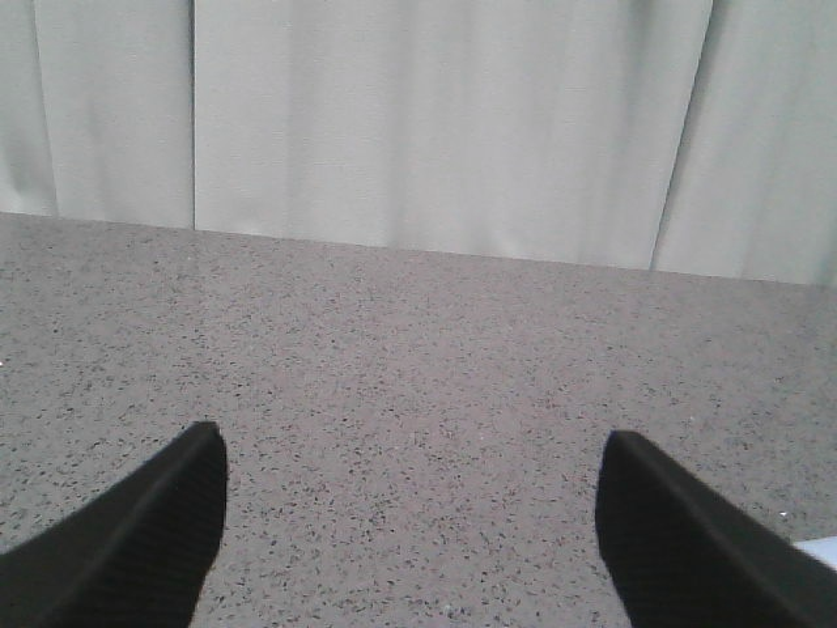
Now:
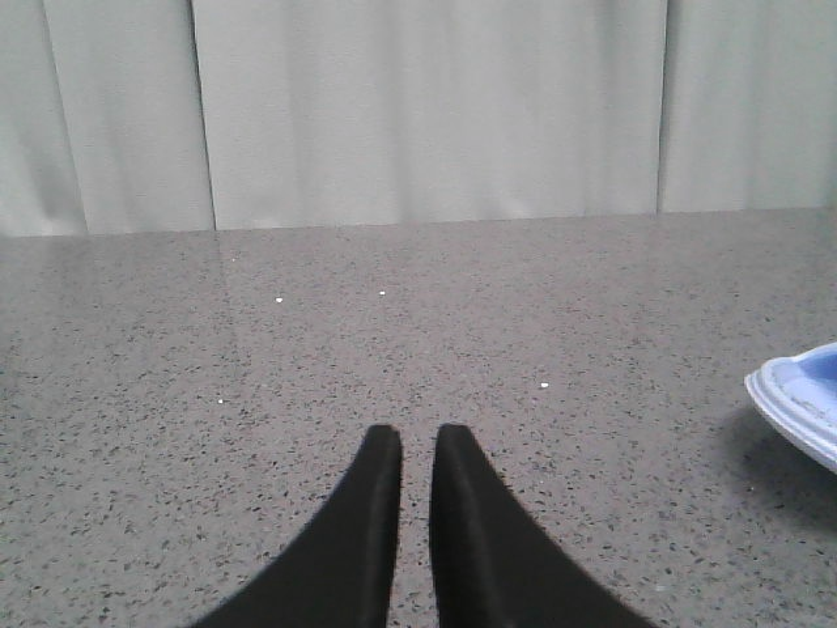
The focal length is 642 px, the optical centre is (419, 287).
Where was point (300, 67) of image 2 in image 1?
[302, 76]
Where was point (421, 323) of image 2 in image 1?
[394, 400]
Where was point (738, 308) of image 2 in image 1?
[716, 422]
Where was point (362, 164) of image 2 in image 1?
[356, 182]
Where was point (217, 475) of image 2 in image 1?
hidden
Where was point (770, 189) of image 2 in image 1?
[768, 259]
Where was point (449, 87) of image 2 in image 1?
[457, 114]
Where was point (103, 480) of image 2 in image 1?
hidden
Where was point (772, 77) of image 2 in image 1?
[790, 149]
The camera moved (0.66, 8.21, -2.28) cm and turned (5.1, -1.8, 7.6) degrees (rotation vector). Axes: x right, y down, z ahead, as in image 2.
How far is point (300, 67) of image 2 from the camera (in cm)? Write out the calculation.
Same point in image 1: (302, 76)
Lens distortion: small
Corrected for the turn = (302, 76) rotated by (-5.1, 1.8, -7.6) degrees = (303, 154)
Disparity in y = 154 − 67 = 87 px
Pixels from centre = 154 − 287 = -133 px
Depth = (focal length × move down − pixels from centre × move ahead) / disparity = (642 × 8.21 − (-133) × (-2.28)) / 87 = (5270.82 − 303.24) / 87 = 4967.58 / 87 = 57.1 cm
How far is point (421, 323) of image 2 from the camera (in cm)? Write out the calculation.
Same point in image 1: (394, 400)
Lens distortion: small
Corrected for the turn = (394, 400) rotated by (-5.1, 1.8, -7.6) degrees = (433, 461)
Disparity in y = 461 − 323 = 138 px
Pixels from centre = 461 − 287 = 174 px
Depth = (focal length × move down − pixels from centre × move ahead) / disparity = (642 × 8.21 − 174 × (-2.28)) / 138 = (5270.82 − (-396.72)) / 138 = 5667.54 / 138 = 41.1 cm
